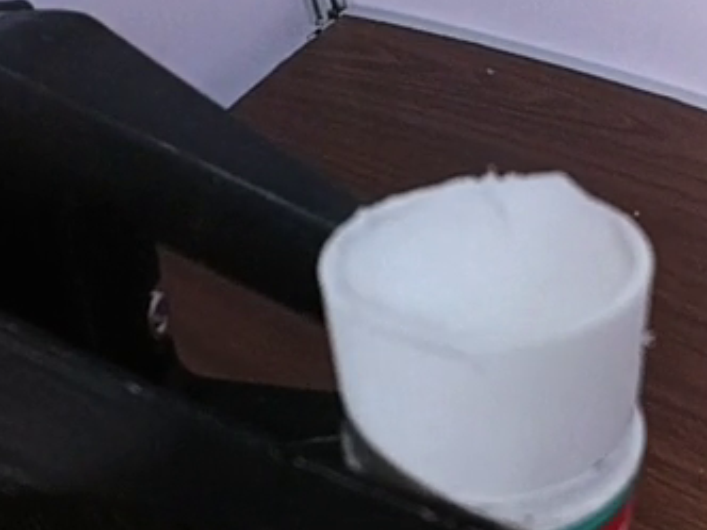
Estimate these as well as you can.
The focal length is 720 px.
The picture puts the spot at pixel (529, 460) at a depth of 4.3 centimeters.
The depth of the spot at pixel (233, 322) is 48.9 centimeters.
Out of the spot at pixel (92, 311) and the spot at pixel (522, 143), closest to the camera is the spot at pixel (92, 311).
